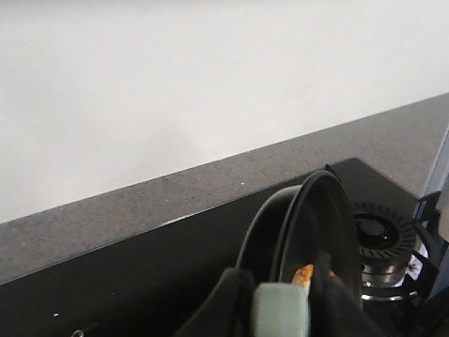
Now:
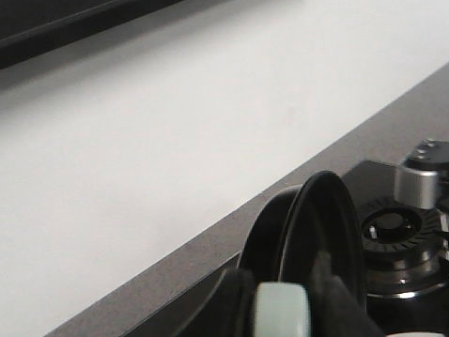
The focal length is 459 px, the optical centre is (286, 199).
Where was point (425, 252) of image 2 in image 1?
[394, 266]
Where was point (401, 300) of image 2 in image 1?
[362, 303]
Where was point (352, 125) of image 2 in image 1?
[349, 117]
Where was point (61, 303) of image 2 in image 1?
[25, 197]
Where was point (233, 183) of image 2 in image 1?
[227, 135]
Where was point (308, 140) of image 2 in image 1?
[307, 118]
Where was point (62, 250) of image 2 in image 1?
[45, 145]
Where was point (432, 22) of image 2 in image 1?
out of view
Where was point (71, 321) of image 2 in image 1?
[29, 218]
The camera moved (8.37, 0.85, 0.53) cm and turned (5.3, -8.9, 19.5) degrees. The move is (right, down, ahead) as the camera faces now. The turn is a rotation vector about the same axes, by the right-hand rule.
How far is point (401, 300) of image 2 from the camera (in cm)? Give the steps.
Match in image 1: (362, 303)
Lens distortion: small
Corrected for the turn = (362, 303) rotated by (-5.3, 8.9, -19.5) degrees = (480, 307)
Parallax in x = 480 − 401 = 79 px
Pixels from centre = 480 − 286 = 194 px
Depth = (focal length × move right − pixels from centre × move ahead) / parallax = (459 × 8.37 − 194 × 0.53) / 79 = (3841.83 − 102.82) / 79 = 3739.01 / 79 = 47.3 cm
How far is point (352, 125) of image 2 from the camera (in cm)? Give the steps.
Match in image 1: (349, 117)
Lens distortion: small
Corrected for the turn = (349, 117) rotated by (-5.3, 8.9, -19.5) degrees = (396, 129)
Parallax in x = 396 − 352 = 44 px
Pixels from centre = 396 − 286 = 110 px
Depth = (focal length × move right − pixels from centre × move ahead) / parallax = (459 × 8.37 − 110 × 0.53) / 44 = (3841.83 − 58.3) / 44 = 3783.53 / 44 = 86.0 cm
